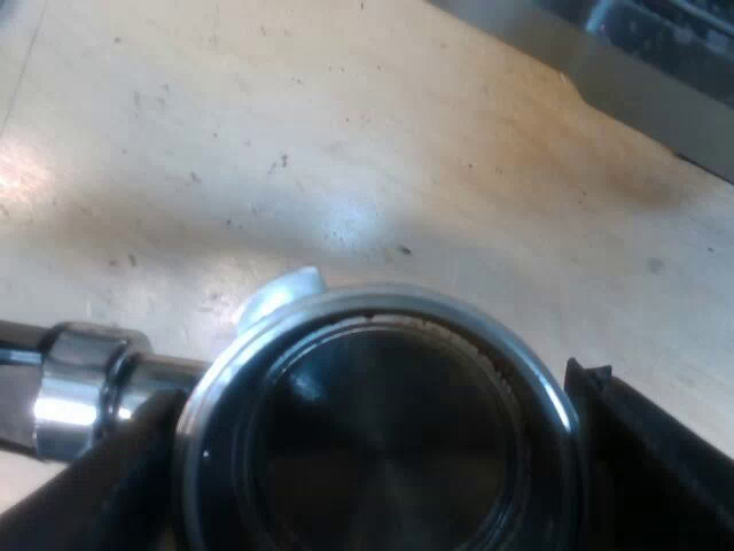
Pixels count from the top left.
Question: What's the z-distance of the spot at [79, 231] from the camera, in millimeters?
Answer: 251 millimeters

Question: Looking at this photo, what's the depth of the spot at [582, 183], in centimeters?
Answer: 23.4 centimeters

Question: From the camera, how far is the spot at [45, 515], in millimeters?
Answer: 72 millimeters

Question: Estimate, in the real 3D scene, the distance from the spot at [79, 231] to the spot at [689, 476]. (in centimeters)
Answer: 22.6 centimeters

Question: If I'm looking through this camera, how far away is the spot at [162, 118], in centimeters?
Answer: 24.2 centimeters

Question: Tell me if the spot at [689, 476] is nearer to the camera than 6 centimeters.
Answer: No

